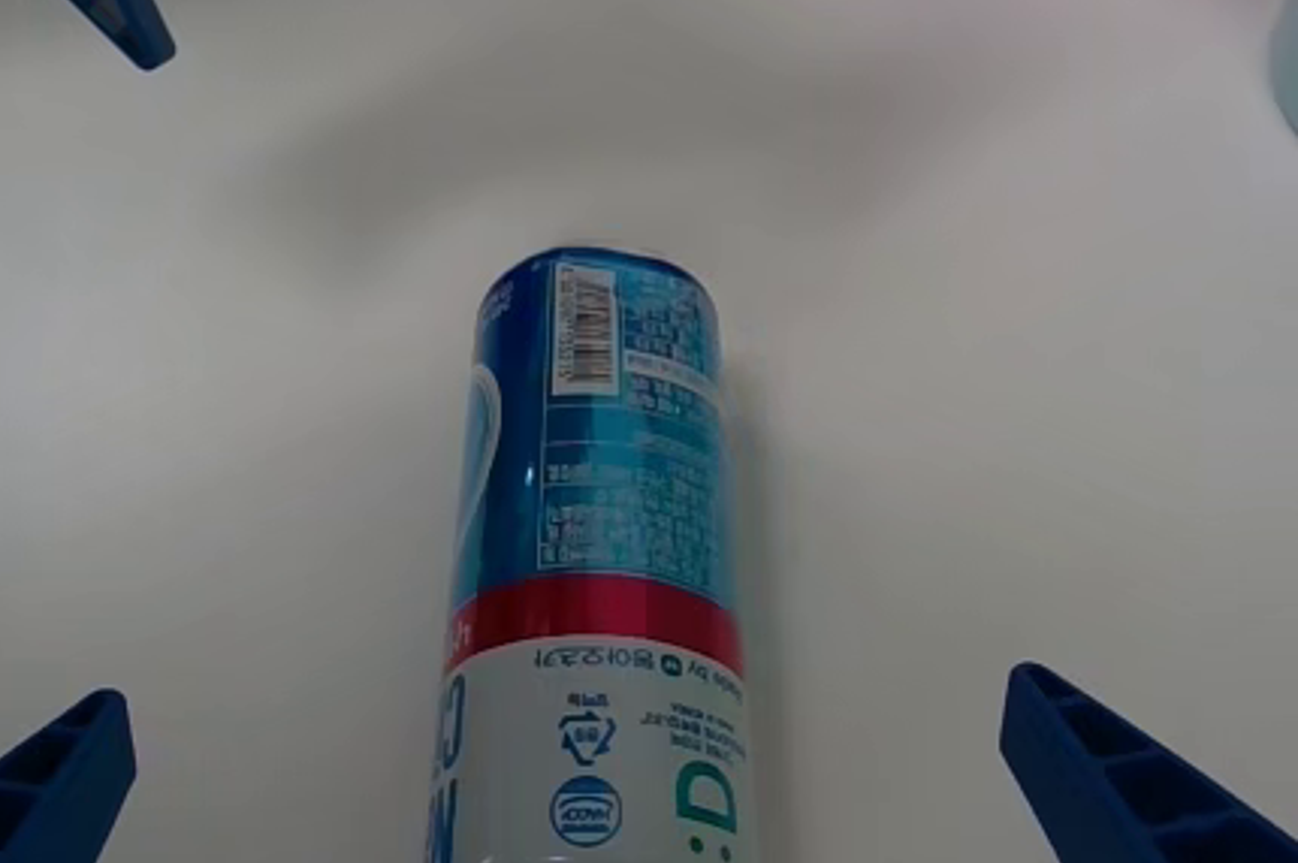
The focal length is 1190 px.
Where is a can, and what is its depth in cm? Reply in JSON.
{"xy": [590, 752], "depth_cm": 17.5}
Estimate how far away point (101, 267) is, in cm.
32.5
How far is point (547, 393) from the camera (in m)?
0.217
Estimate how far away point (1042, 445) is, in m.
0.259
